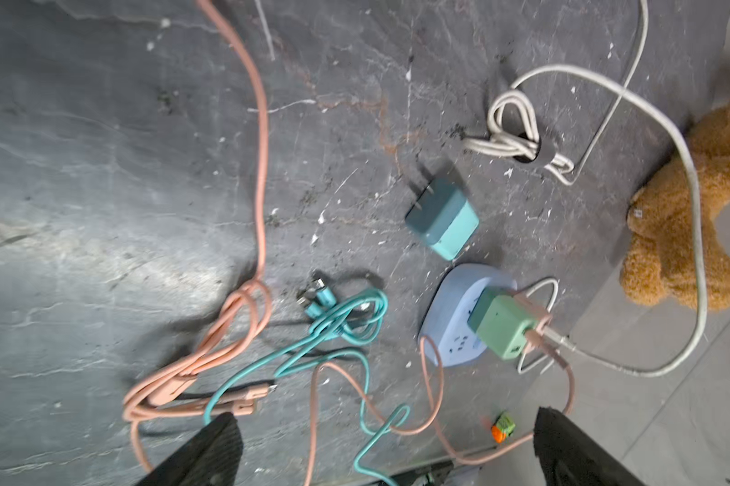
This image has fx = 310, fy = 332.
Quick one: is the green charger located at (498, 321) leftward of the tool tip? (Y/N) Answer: N
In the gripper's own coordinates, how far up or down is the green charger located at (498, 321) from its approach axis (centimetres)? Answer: You'd move 7.3 centimetres down.
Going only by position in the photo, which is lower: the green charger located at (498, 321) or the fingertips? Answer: The fingertips are lower in the photo.
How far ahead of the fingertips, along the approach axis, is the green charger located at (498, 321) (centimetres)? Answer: Around 14.8 centimetres to go.
